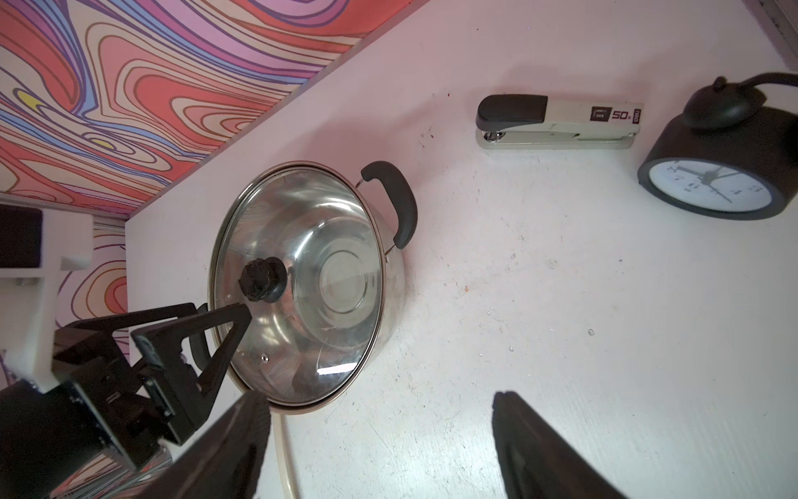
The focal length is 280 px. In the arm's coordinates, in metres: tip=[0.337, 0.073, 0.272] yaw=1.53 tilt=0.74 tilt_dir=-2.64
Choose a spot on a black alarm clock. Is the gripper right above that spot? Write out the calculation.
Black alarm clock: pixel (688, 172)
Where the gripper would land: (481, 329)
Offset right in the image ≈ 0.170 m
Offset up in the image ≈ 0.129 m
Image right, in the arm's axes = (cos(yaw), sin(yaw)) = (cos(1.53), sin(1.53)) = (0.041, 0.999)
Image up, in the arm's axes = (-sin(yaw), cos(yaw)) = (-0.999, 0.041)
Move = offset right × image right + offset up × image up = 0.170 × (0.041, 0.999) + 0.129 × (-0.999, 0.041) = (-0.122, 0.175) m
Goal = tip + move = (0.337, 0.073) + (-0.122, 0.175) = (0.215, 0.248) m
Length of the move = √((-0.122)² + 0.175²) = 0.213 m
Lined up (within 0.02 m)? 0.213 ≥ 0.02, so no
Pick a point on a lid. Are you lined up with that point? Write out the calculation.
Lid: pixel (297, 253)
Where the gripper would land: (481, 329)
Offset right in the image ≈ -0.275 m
Offset up in the image ≈ 0.096 m
Image right, in the arm's axes = (cos(yaw), sin(yaw)) = (cos(1.53), sin(1.53)) = (0.041, 0.999)
Image up, in the arm's axes = (-sin(yaw), cos(yaw)) = (-0.999, 0.041)
Move = offset right × image right + offset up × image up = -0.275 × (0.041, 0.999) + 0.096 × (-0.999, 0.041) = (-0.107, -0.271) m
Goal = tip + move = (0.337, 0.073) + (-0.107, -0.271) = (0.230, -0.198) m
Length of the move = √((-0.107)² + (-0.271)²) = 0.291 m
Lined up (within 0.02 m)? 0.291 ≥ 0.02, so no
